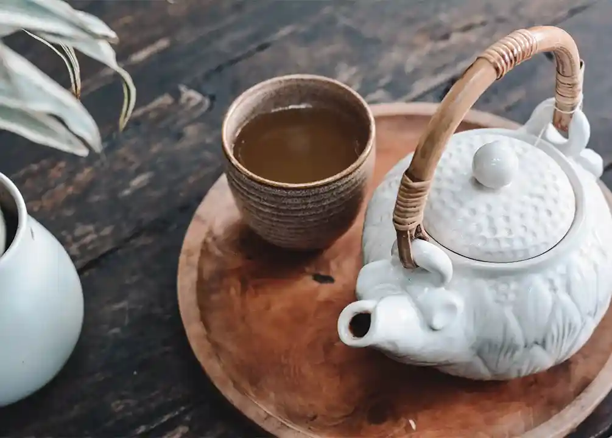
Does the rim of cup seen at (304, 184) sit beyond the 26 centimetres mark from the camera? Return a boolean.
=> True
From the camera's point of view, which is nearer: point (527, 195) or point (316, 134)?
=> point (527, 195)
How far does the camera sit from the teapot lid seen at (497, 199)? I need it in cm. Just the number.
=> 50
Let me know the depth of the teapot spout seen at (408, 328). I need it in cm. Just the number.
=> 50
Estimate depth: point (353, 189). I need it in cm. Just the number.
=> 57
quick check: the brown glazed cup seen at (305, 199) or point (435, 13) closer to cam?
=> brown glazed cup seen at (305, 199)
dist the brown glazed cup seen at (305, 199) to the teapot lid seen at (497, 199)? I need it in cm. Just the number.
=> 11
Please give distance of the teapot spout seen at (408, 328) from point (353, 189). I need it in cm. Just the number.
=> 10
